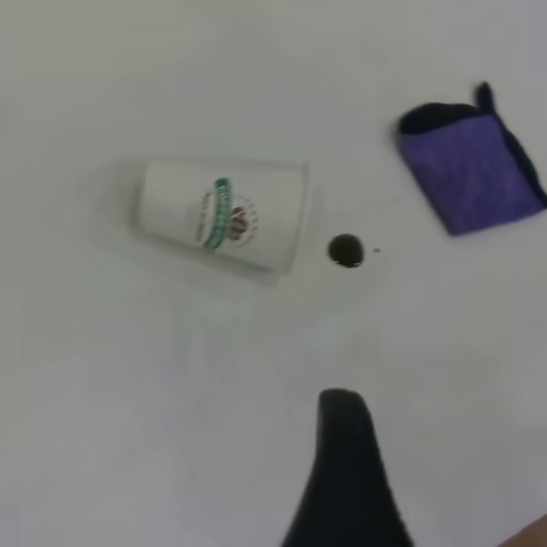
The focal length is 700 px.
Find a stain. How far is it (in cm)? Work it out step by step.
Pixel: (347, 253)
Endpoints: (328, 250), (364, 250)
Size in the image = 364 - 328 = 36 px
Physical size: about 3.1 cm
Distance from the camera = focal length * physical size / size in the image = 700 * 3.1 / 36 = 60.3 cm
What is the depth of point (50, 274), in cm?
51.9
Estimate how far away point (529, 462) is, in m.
0.56
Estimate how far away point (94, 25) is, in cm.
60.9
